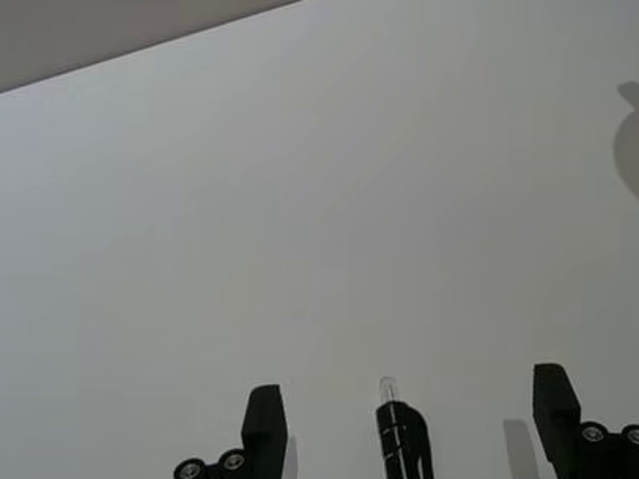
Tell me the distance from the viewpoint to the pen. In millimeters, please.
The distance from the camera to the pen is 208 mm.

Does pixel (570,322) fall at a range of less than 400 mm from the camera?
Yes.

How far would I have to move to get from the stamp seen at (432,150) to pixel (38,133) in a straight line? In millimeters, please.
I can't spot any stamp.

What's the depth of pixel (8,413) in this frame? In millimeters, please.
The distance from the camera to pixel (8,413) comes out to 231 mm.

